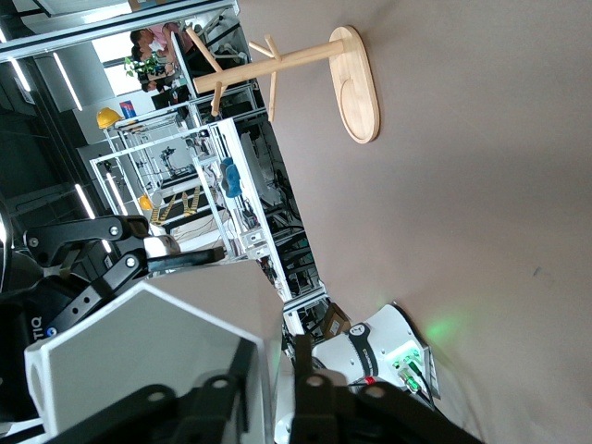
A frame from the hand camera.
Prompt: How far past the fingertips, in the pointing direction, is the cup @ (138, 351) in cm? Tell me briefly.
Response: Something like 0.6 cm.

